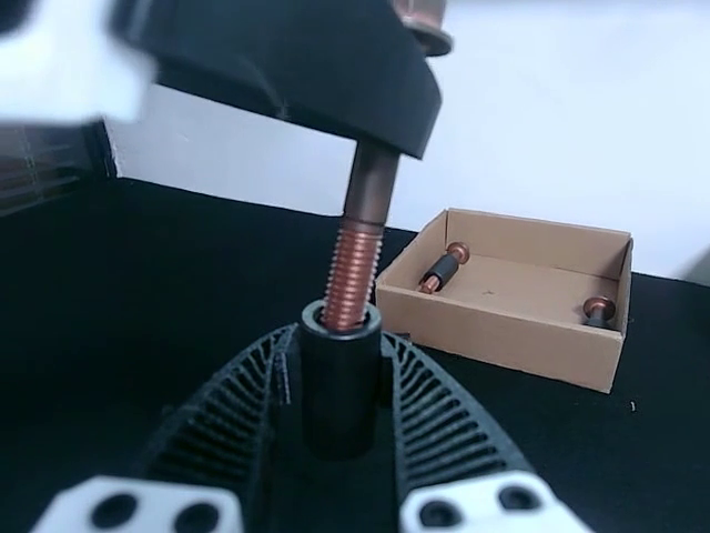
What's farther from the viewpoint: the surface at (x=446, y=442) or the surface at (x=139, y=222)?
surface at (x=139, y=222)
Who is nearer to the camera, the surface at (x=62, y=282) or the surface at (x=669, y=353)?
surface at (x=669, y=353)
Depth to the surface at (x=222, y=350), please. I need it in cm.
26.9
